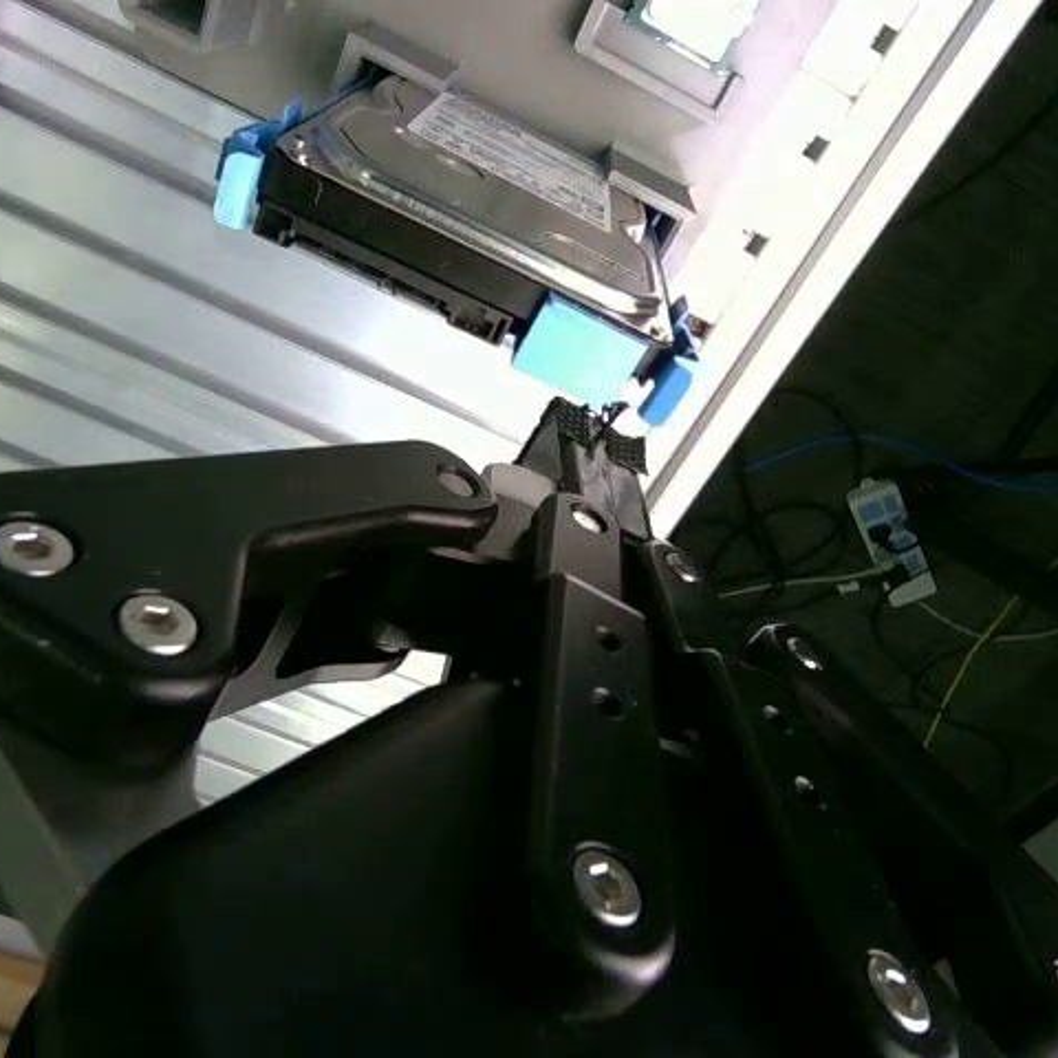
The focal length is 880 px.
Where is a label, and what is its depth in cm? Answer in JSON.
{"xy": [494, 144], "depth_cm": 25.9}
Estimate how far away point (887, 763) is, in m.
0.103
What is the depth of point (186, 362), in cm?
38.3
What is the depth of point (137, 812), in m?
0.069
